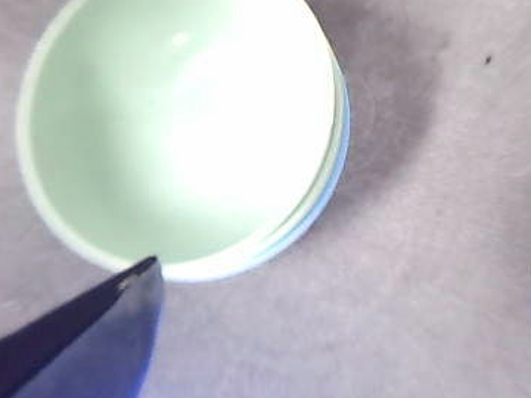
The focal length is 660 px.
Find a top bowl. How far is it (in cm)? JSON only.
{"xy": [174, 111], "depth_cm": 34.9}
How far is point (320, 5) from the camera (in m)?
0.366
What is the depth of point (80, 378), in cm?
8.6
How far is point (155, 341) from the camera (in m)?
0.107
